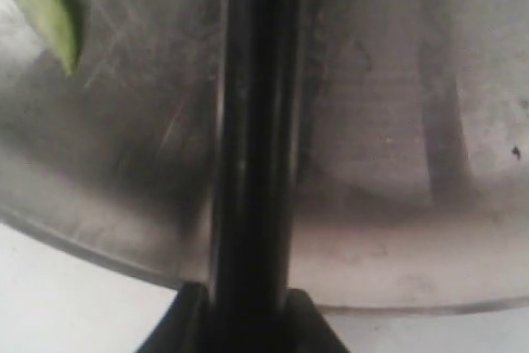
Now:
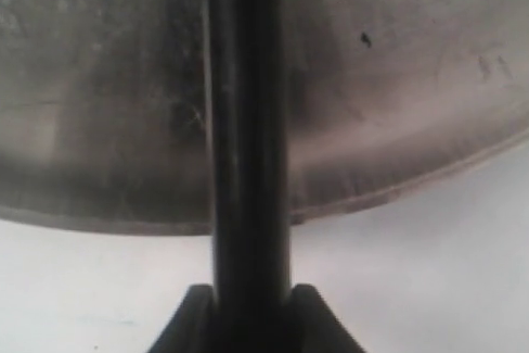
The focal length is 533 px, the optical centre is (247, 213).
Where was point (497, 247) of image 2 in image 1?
out of view
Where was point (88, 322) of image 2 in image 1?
out of view
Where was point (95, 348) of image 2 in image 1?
out of view
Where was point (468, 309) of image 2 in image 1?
out of view
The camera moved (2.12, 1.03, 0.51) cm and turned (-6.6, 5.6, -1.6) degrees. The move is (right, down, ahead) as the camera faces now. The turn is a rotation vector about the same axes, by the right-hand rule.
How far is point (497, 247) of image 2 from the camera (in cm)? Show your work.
In image 1: out of view, so can't triangulate
Depth by eye ≈ 14.2 cm
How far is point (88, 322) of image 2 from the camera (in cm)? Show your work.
In image 1: out of view, so can't triangulate
Depth by eye ≈ 15.1 cm
